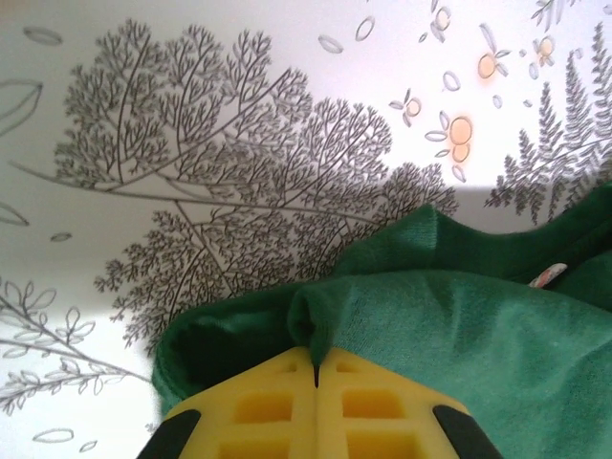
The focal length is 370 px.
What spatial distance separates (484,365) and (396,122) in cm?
8.7

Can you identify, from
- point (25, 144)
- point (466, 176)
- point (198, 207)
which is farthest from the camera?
point (466, 176)

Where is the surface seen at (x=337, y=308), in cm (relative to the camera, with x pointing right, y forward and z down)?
(0.7, 9.5, 2.0)

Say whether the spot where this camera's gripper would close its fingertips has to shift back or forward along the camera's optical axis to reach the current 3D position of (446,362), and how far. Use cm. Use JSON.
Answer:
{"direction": "forward", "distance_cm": 2.2}

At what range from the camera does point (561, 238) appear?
0.565 ft

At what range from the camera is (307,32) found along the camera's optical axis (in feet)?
0.322

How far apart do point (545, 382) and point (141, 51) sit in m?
0.182

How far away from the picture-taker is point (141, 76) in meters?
0.083

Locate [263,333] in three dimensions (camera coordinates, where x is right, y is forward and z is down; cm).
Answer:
(-1.3, 10.9, 3.0)

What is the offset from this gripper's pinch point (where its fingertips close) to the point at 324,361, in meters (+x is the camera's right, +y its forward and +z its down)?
(0.002, -0.012, -0.006)

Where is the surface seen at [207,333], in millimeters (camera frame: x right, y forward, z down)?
(-29, 104, 29)

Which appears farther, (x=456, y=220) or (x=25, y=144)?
(x=456, y=220)

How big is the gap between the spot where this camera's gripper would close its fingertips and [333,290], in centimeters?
2.0

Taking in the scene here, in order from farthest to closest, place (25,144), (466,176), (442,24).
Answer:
(466,176) → (442,24) → (25,144)

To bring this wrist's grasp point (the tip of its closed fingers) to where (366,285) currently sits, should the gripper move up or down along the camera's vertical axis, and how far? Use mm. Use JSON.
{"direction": "up", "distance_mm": 19}

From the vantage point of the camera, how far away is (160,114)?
8.7 centimetres

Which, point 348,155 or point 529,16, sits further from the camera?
point 529,16

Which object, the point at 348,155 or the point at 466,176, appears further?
the point at 466,176

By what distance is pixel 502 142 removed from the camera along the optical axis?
0.145 m

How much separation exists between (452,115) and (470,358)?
3.23 inches

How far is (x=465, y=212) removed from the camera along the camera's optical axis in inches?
5.74

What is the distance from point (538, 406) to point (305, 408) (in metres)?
0.154

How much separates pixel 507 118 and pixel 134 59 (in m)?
0.131

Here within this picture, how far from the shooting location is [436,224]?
12.8 centimetres

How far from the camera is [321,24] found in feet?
0.326

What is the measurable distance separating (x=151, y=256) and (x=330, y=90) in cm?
6.6

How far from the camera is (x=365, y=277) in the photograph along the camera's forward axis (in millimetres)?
109
